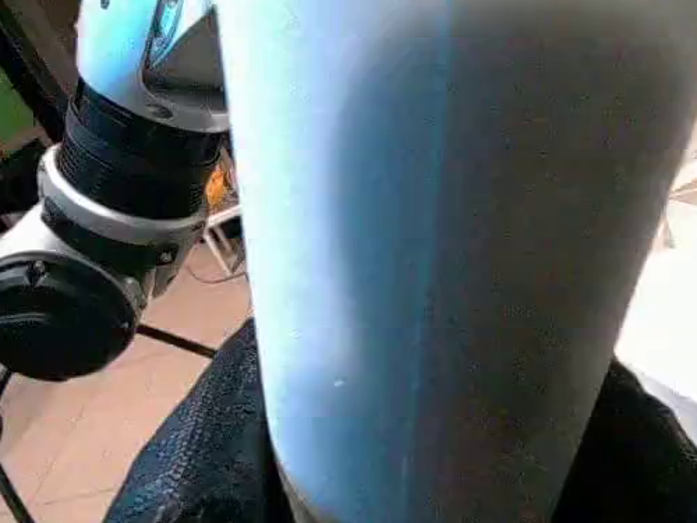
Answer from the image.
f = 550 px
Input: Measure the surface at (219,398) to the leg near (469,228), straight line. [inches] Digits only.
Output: 1.8
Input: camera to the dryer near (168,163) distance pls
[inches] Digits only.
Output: dryer not visible
